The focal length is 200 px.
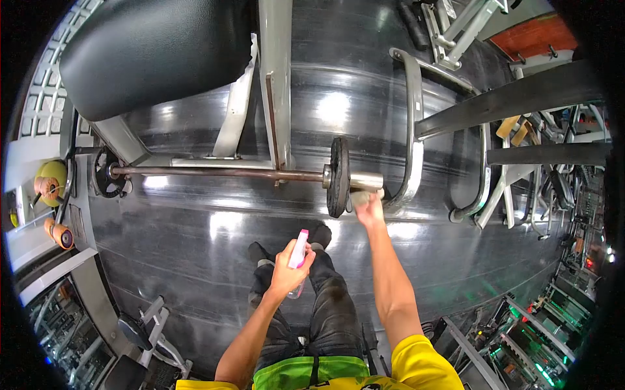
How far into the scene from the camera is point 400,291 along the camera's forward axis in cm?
35.7

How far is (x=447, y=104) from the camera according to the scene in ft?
3.196

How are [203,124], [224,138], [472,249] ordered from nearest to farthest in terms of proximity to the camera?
[224,138] < [203,124] < [472,249]

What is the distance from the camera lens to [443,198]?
115.0cm

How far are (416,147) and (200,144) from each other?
1.202 meters

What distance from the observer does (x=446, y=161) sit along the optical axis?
109.3cm

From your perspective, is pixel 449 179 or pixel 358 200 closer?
pixel 358 200

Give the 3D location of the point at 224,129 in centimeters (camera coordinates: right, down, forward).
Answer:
(-43.5, -35.0, 87.7)

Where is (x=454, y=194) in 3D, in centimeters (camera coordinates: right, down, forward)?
(98.6, -4.0, 113.5)

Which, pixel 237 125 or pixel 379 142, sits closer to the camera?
pixel 237 125

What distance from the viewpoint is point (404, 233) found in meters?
1.150

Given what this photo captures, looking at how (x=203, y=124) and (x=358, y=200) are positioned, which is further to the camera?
(x=203, y=124)

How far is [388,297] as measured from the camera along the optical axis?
36.2 cm

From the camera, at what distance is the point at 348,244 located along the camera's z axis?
46.41 inches

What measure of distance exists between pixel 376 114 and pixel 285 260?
96.6 cm

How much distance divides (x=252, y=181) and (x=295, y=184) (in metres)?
0.244

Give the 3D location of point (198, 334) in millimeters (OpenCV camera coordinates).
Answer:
(-982, 1164, 1230)

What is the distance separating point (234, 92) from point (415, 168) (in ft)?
3.286

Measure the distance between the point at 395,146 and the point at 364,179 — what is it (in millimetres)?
652

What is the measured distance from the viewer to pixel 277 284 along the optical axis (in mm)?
384

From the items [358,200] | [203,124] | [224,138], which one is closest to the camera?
[358,200]

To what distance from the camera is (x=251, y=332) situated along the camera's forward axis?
31.9 centimetres

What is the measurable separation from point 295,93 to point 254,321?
104.4 centimetres
